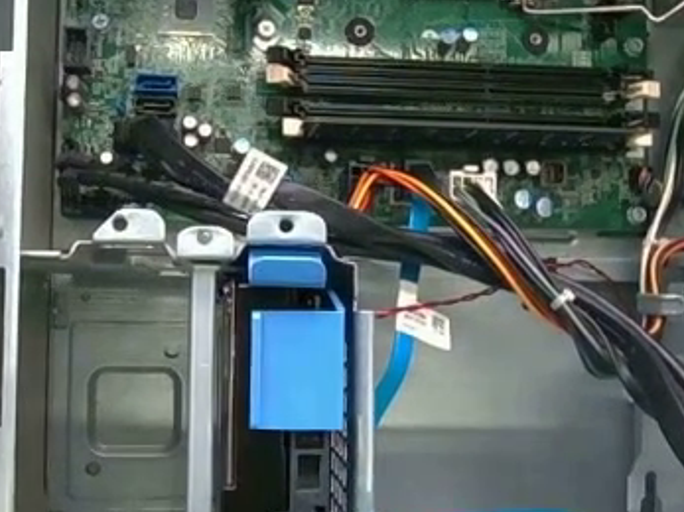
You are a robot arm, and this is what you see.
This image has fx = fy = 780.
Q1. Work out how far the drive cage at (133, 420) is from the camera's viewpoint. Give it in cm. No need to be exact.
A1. 31 centimeters

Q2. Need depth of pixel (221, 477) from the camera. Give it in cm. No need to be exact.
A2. 17 centimeters

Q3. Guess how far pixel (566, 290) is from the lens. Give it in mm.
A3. 275 millimeters

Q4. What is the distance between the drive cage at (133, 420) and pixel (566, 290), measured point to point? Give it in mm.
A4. 176 millimeters

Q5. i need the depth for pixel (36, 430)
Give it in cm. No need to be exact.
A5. 28 centimeters

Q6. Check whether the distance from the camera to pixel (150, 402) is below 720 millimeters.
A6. yes

